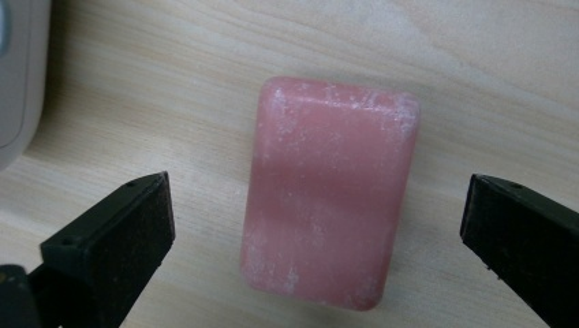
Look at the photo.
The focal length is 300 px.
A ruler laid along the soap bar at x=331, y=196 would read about 0.07m.
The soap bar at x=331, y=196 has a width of 0.05m.
